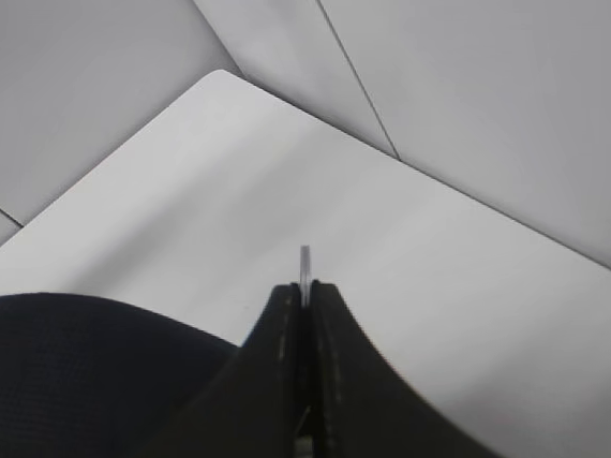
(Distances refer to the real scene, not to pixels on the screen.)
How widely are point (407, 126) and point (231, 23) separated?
0.296m

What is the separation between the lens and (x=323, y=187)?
428 millimetres

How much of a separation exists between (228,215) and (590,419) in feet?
1.056

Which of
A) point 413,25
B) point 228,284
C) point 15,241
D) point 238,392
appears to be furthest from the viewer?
point 15,241

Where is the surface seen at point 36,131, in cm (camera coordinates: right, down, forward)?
(-32.7, -11.9, 64.3)

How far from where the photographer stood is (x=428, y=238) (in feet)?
1.111

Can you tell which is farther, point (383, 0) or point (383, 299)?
point (383, 299)

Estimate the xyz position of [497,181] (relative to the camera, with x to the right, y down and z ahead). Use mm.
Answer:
(108, -27, 296)

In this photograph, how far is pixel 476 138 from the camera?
0.277 metres

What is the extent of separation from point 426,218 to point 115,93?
19.00 inches

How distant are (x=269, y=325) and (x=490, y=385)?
0.658ft

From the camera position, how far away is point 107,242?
1.823ft

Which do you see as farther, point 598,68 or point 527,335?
point 527,335

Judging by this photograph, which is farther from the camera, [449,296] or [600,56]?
[449,296]

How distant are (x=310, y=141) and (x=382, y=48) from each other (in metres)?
0.196

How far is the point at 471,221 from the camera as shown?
32.9 centimetres

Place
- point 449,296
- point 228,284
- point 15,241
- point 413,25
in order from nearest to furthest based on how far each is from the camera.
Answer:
point 413,25
point 449,296
point 228,284
point 15,241

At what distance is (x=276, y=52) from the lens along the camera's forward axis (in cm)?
48.1

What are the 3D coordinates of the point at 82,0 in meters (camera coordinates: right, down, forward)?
(-0.257, -0.263, 0.602)

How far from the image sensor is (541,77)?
0.198 meters

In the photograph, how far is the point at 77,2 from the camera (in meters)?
0.601

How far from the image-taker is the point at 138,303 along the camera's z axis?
1.499ft

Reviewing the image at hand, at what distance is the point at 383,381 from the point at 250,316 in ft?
1.000
